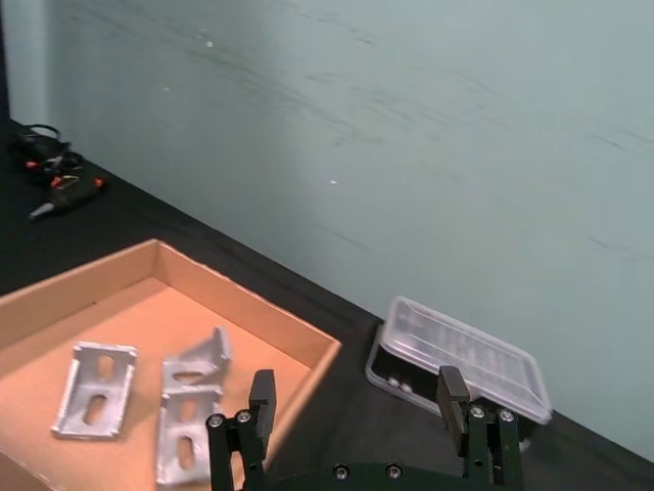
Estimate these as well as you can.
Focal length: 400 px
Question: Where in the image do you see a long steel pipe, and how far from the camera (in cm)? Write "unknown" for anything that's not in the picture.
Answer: unknown

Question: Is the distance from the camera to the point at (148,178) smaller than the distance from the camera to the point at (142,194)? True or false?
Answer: False.

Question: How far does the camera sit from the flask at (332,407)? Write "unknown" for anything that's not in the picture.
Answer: unknown

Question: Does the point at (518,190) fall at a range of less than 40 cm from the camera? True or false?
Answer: False.

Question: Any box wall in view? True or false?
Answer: True.

